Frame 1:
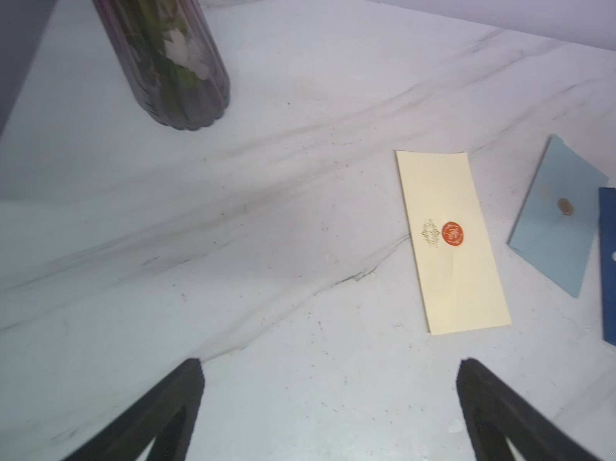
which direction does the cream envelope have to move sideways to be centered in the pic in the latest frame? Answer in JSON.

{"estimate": "left"}

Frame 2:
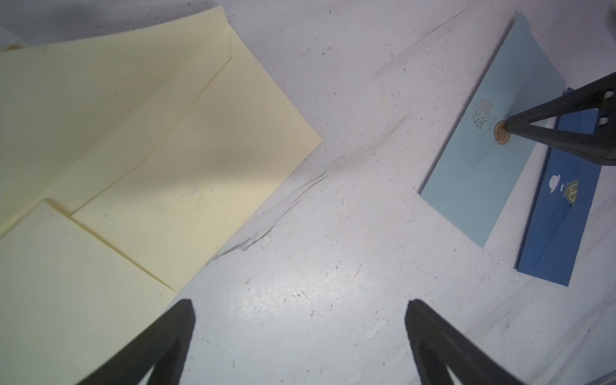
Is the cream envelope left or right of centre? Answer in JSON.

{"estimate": "left"}

